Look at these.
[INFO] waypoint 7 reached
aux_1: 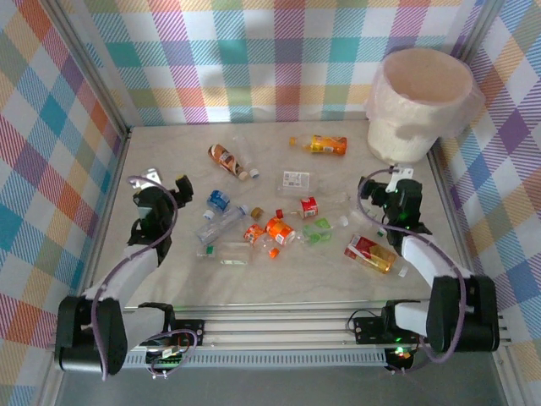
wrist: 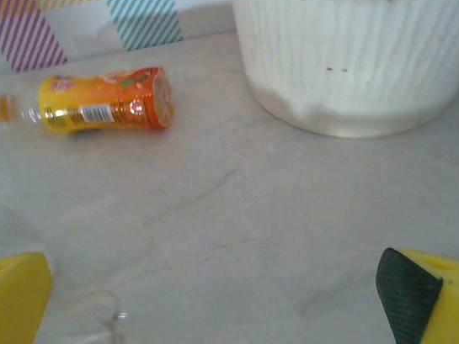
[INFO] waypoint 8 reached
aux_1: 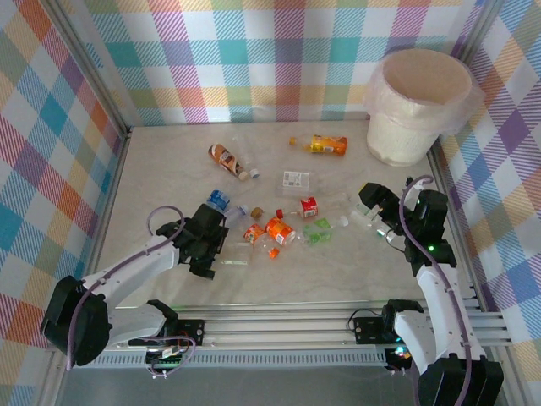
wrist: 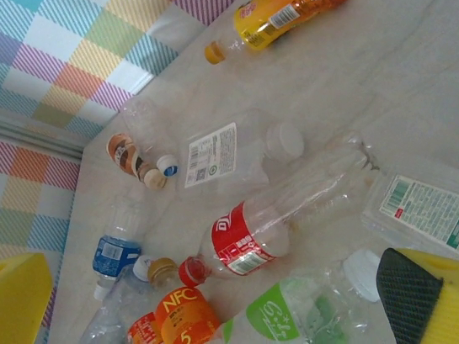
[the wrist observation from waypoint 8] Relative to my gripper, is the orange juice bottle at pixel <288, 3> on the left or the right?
Right
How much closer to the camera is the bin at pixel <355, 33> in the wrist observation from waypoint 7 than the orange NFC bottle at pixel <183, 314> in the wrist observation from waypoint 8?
11.0 centimetres
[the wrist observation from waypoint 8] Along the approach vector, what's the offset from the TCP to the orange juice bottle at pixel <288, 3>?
About 32.9 centimetres
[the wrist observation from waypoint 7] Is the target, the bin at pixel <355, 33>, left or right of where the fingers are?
Right
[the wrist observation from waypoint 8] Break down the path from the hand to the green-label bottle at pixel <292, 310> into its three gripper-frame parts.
Right: 5.8 centimetres / down: 13.9 centimetres / forward: 9.0 centimetres
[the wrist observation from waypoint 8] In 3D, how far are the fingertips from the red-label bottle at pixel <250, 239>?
About 20.4 centimetres
